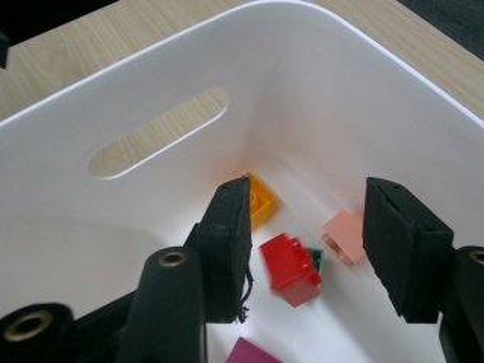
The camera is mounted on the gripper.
[request] Estimate the red block at column 294, row 276's real width, not how big it looks in the image.
[reply] around 1.0 in
[request] Could you estimate how far the red block at column 294, row 276 is from the camera?
[reply] around 7.3 in
